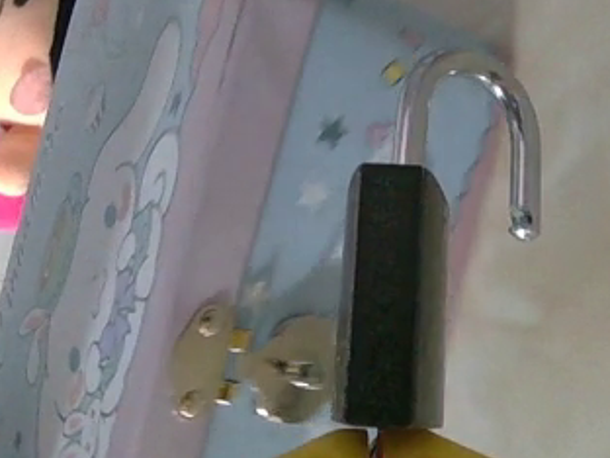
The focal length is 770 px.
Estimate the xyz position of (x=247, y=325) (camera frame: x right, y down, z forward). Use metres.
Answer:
(-0.011, 0.019, 0.155)

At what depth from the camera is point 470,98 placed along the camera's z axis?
6.97 inches

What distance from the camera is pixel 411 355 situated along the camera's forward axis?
8.7 centimetres

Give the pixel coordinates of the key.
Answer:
(376,445)

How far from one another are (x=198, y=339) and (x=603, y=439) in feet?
0.27

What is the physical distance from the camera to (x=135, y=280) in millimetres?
158

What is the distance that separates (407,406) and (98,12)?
17.9 cm

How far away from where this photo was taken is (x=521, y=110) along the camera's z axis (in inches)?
5.37

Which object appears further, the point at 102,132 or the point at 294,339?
the point at 102,132

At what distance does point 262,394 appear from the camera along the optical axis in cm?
15.5

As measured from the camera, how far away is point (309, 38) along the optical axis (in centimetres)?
14.5

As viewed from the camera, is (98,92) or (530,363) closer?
(530,363)

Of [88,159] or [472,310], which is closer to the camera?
[472,310]

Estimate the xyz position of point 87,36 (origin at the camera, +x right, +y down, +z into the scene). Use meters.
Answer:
(-0.065, -0.058, 0.231)

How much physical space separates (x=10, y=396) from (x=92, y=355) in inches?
2.55

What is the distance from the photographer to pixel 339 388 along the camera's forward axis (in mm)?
89

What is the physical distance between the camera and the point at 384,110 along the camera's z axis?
158mm

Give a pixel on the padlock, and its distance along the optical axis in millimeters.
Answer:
[392, 300], 90 millimeters

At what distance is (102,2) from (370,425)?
17.7cm
